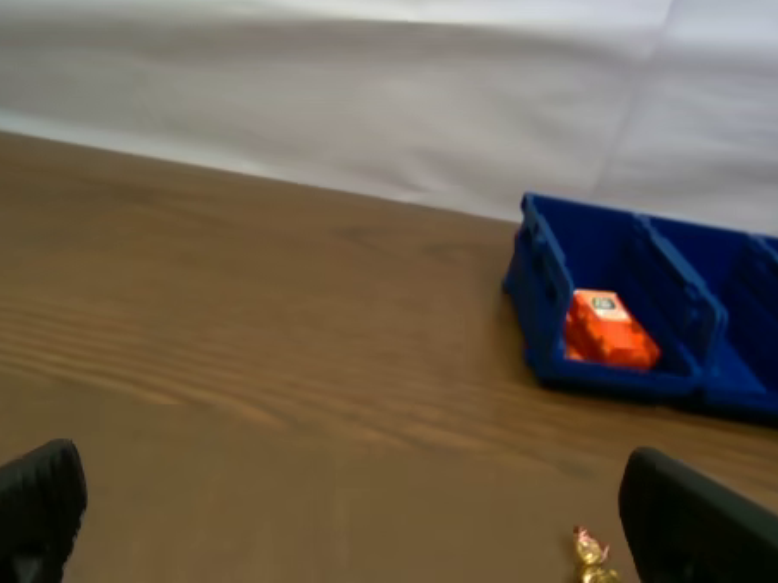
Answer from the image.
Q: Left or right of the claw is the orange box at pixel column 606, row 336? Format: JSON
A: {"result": "right"}
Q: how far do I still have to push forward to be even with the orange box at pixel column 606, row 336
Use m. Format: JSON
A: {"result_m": 0.254}
